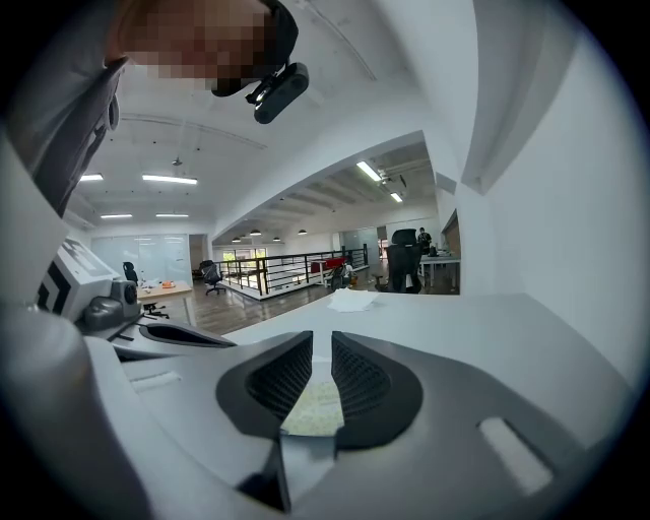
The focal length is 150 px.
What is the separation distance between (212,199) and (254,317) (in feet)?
16.205

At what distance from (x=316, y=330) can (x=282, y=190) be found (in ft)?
8.533

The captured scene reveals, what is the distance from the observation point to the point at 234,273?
467.3cm

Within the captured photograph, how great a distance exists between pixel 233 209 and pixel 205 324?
10.942 feet

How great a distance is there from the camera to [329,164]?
74.21 inches

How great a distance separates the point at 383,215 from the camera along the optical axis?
4.728 metres

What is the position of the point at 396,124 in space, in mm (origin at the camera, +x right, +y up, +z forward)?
(807, 1427, 1256)

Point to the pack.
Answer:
(317,406)

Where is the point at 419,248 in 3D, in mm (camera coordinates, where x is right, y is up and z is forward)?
(1200, 98, 1692)

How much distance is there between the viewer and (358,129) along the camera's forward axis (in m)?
1.544

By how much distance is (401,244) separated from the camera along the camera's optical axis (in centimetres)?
168.9

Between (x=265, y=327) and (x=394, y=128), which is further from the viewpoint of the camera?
(x=394, y=128)

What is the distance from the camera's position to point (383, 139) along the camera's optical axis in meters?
1.388

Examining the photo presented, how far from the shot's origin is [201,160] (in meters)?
2.840

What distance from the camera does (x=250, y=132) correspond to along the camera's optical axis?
2.289 m

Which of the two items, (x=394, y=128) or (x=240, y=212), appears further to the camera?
(x=240, y=212)

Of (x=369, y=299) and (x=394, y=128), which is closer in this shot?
(x=369, y=299)

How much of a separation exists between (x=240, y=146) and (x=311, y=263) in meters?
3.504
